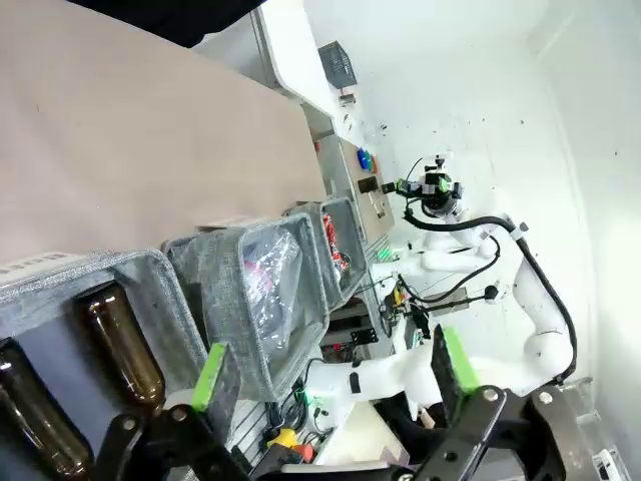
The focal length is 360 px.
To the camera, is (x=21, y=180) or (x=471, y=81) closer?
(x=21, y=180)

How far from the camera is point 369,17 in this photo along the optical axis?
89.90 inches

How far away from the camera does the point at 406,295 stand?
2.42 meters

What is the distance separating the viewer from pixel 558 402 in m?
0.09

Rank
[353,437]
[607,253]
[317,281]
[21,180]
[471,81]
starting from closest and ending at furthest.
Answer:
[21,180] < [317,281] < [353,437] < [607,253] < [471,81]

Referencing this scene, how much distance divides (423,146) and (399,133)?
26.1 cm

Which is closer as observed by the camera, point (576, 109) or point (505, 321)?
point (576, 109)

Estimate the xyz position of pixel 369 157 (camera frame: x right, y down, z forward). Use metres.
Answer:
(0.325, -0.599, 2.406)

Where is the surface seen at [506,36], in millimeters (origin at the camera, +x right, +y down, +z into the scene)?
(1684, -1906, 2618)

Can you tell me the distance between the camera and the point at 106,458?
0.07m

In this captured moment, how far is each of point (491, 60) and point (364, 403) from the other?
321.0 cm

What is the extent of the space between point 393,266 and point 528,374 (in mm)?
1428

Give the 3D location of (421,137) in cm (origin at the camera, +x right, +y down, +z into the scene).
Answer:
(94.7, -102.6, 325.5)

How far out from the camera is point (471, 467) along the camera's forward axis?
0.07 metres

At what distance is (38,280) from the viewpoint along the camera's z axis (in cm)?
19.6

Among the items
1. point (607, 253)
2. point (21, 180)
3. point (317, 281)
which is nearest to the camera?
point (21, 180)

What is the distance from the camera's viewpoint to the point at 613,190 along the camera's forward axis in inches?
85.59

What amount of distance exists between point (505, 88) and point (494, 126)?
15.71 inches

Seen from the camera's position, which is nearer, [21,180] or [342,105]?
[21,180]

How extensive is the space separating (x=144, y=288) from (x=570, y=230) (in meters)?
3.76

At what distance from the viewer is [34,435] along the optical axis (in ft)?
0.59

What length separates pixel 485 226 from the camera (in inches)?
32.67

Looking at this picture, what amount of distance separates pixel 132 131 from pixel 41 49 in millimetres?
168
